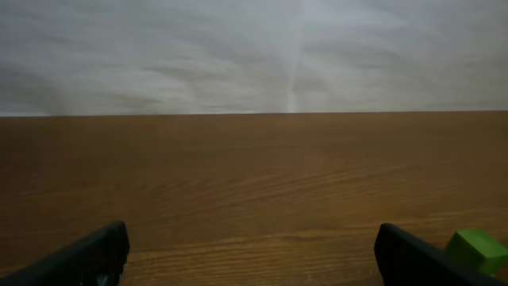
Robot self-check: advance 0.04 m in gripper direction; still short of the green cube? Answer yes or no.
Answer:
yes
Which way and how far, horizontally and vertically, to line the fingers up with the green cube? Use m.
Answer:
It needs 0.178 m to the right and 0.095 m down.
